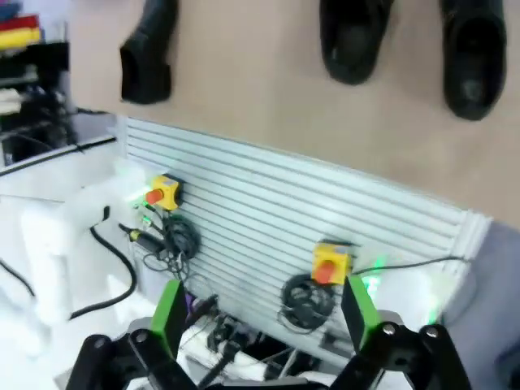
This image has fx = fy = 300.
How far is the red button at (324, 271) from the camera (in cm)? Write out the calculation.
Physical span ≈ 5.1 cm
Opposite edges: (321, 284), (328, 260)
Span in pixels = √((328 − 321)² + (284 − 260)²) = 25 px
Depth = focal length × physical span ÷ span in pixels = 300 × 5.1 ÷ 25 = 61.2 cm
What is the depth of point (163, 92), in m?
0.527
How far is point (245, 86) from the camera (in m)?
0.472
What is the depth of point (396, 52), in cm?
34.1
